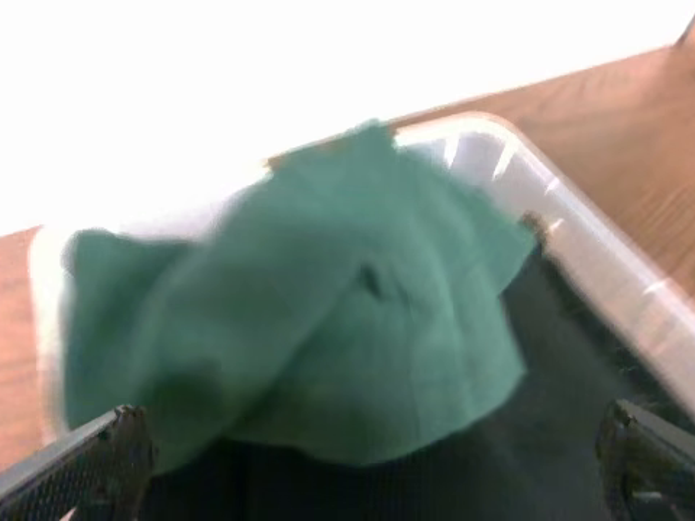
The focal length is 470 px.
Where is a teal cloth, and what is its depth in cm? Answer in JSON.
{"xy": [300, 333], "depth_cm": 16.9}
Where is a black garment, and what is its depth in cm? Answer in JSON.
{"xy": [513, 469], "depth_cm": 18.1}
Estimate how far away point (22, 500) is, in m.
0.061
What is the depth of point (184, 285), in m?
0.177
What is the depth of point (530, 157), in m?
0.291
